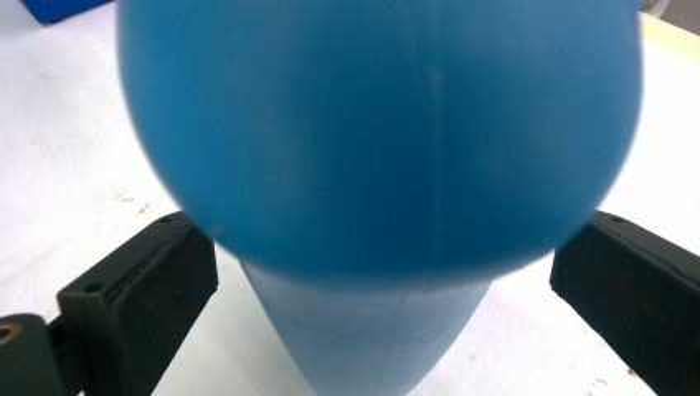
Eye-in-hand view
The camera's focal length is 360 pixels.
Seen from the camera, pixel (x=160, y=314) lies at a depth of 7.1 centimeters.
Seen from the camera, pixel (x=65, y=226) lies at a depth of 20.2 centimeters.
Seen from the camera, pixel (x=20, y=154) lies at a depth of 23.0 centimeters.
